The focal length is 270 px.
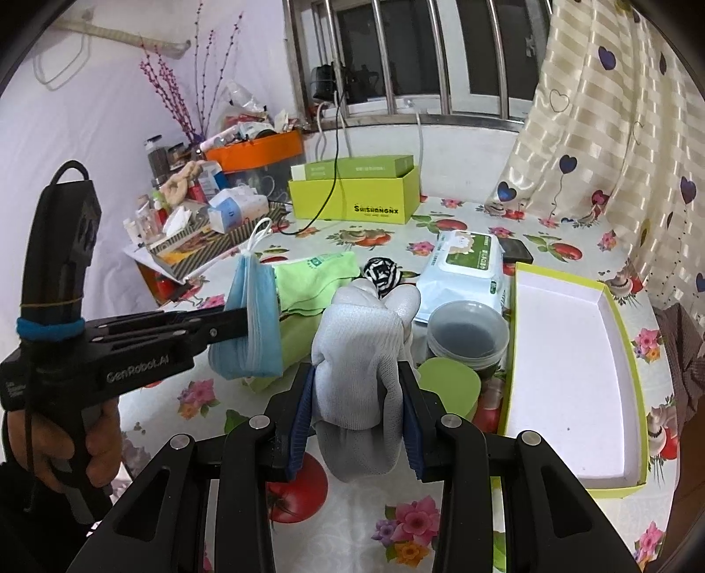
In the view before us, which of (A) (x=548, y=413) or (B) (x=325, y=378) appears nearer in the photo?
(B) (x=325, y=378)

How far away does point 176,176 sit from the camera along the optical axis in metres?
0.70

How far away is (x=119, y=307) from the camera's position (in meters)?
0.85

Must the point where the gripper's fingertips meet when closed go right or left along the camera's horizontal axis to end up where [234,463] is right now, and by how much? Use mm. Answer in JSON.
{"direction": "left", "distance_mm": 32}

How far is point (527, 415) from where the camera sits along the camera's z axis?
186 mm

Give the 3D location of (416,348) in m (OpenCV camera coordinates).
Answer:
(0.067, 0.050, 0.272)

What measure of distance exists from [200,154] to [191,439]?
0.97m

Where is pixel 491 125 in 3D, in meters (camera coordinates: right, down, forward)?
(0.312, -0.387, 0.453)

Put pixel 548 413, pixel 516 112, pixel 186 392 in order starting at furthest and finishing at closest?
pixel 516 112 → pixel 186 392 → pixel 548 413

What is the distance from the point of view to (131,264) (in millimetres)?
870

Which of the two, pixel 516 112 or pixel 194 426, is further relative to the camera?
pixel 516 112

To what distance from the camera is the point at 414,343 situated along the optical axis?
0.28 meters

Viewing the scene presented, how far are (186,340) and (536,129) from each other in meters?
0.66

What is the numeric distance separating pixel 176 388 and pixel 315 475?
7.73 inches

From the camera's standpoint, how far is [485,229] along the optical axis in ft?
1.57

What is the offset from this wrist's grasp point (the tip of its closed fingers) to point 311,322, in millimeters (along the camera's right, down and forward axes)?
(-42, -13, 145)

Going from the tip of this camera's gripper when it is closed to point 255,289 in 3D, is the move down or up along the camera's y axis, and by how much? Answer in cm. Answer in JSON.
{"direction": "up", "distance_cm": 4.3}

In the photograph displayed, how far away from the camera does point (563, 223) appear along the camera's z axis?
18.59 inches

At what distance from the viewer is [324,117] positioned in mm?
655

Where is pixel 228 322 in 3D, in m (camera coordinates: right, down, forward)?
(-0.076, 0.014, 0.155)

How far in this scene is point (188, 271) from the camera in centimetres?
48.3

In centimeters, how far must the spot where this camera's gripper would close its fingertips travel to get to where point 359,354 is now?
2.9

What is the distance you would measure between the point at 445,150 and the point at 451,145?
22mm

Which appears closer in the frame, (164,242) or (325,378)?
(325,378)

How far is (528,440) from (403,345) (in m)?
0.07

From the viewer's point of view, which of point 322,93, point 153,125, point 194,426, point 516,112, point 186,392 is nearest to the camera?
point 194,426
